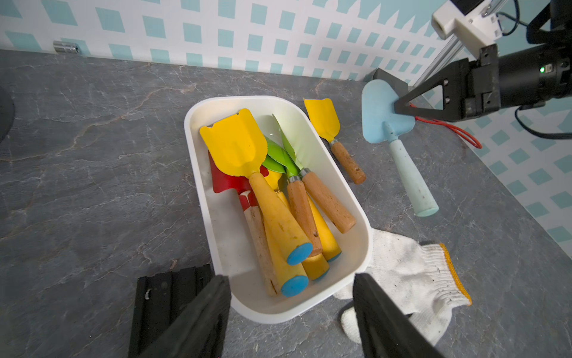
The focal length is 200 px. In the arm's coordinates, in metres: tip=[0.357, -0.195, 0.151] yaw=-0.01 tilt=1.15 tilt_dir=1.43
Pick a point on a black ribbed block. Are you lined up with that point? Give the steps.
Black ribbed block: pixel (167, 297)
Where the gripper would land if lowered straight down: (261, 306)
Gap right in the image ≈ -0.075 m
Gap up in the image ≈ 0.008 m
Image right, in the arm's axes = (cos(yaw), sin(yaw)) = (cos(-0.01), sin(-0.01)) = (1.000, -0.010)
Image up, in the arm's axes = (-sin(yaw), cos(yaw)) = (0.010, 1.000)
Move = gap right · image right + gap up · image up = -0.075 · (1.000, -0.010) + 0.008 · (0.010, 1.000) = (-0.075, 0.009) m
Target = tip + move = (0.357, -0.195) + (-0.075, 0.009) = (0.282, -0.186) m
Length of the move = √((-0.075)² + 0.009²) = 0.076 m
Lined up (within 0.02 m)? 0.076 ≥ 0.02, so no
